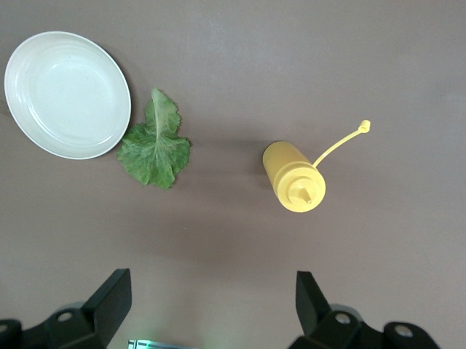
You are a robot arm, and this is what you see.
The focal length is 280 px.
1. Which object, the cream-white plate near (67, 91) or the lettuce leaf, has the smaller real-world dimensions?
The lettuce leaf.
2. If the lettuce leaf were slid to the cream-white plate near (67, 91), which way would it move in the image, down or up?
Up.
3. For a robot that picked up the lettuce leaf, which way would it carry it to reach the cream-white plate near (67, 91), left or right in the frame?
Left.
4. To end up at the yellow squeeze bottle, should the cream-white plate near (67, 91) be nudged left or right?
Right.
